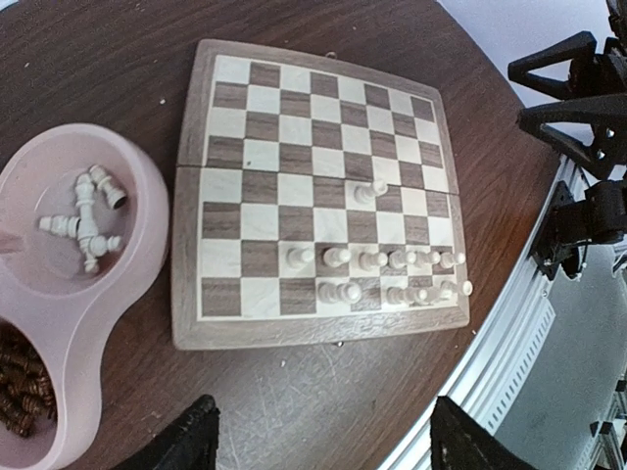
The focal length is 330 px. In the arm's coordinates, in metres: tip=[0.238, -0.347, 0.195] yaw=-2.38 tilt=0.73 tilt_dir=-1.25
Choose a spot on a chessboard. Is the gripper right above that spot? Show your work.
Chessboard: pixel (290, 132)
Spot straight below the gripper: (246, 353)
Error right in the image ≈ 0.024 m
Error up in the image ≈ 0.192 m
Image right, in the arm's axes = (cos(yaw), sin(yaw)) = (cos(-2.38), sin(-2.38)) = (-0.724, -0.690)
Image up, in the arm's axes = (-sin(yaw), cos(yaw)) = (0.690, -0.724)
Move = error right × image right + error up × image up = 0.024 × (-0.724, -0.690) + 0.192 × (0.690, -0.724) = (0.115, -0.156) m
Target = tip + move = (0.238, -0.347) + (0.115, -0.156) = (0.353, -0.503) m
Distance to move = √(0.115² + (-0.156)²) = 0.194 m
Lined up (within 0.02 m)? 0.194 ≥ 0.02, so no
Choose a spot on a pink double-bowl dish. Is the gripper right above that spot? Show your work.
Pink double-bowl dish: pixel (66, 308)
Spot straight below the gripper: (246, 353)
Error right in the image ≈ -0.136 m
Error up in the image ≈ 0.025 m
Image right, in the arm's axes = (cos(yaw), sin(yaw)) = (cos(-2.38), sin(-2.38)) = (-0.724, -0.690)
Image up, in the arm's axes = (-sin(yaw), cos(yaw)) = (0.690, -0.724)
Move = error right × image right + error up × image up = -0.136 × (-0.724, -0.690) + 0.025 × (0.690, -0.724) = (0.116, 0.076) m
Target = tip + move = (0.238, -0.347) + (0.116, 0.076) = (0.354, -0.271) m
Distance to move = √(0.116² + 0.076²) = 0.139 m
Lined up (within 0.02 m)? 0.139 ≥ 0.02, so no
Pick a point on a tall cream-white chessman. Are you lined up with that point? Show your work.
Tall cream-white chessman: pixel (366, 193)
Spot straight below the gripper: (246, 353)
Error right in the image ≈ 0.099 m
Error up in the image ≈ 0.145 m
Image right, in the arm's axes = (cos(yaw), sin(yaw)) = (cos(-2.38), sin(-2.38)) = (-0.724, -0.690)
Image up, in the arm's axes = (-sin(yaw), cos(yaw)) = (0.690, -0.724)
Move = error right × image right + error up × image up = 0.099 × (-0.724, -0.690) + 0.145 × (0.690, -0.724) = (0.028, -0.173) m
Target = tip + move = (0.238, -0.347) + (0.028, -0.173) = (0.266, -0.520) m
Distance to move = √(0.028² + (-0.173)²) = 0.175 m
Lined up (within 0.02 m)? 0.175 ≥ 0.02, so no
